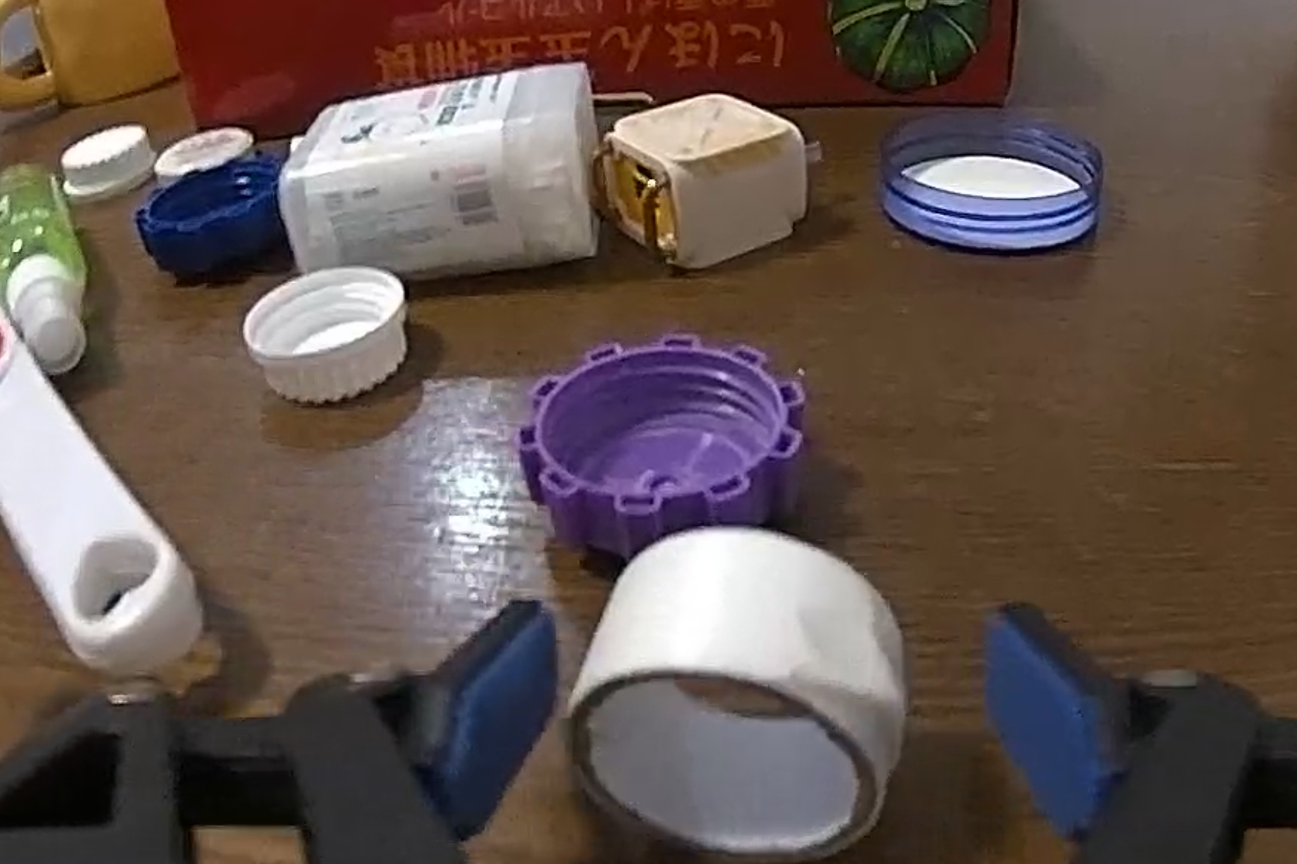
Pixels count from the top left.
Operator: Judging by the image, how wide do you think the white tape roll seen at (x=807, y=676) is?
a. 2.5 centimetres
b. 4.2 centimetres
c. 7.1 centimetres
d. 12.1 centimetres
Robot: b
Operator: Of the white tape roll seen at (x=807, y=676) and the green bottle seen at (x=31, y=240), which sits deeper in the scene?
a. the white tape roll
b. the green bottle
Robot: b
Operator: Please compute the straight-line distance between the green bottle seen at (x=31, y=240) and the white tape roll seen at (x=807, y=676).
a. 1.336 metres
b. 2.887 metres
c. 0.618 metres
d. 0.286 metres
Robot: d
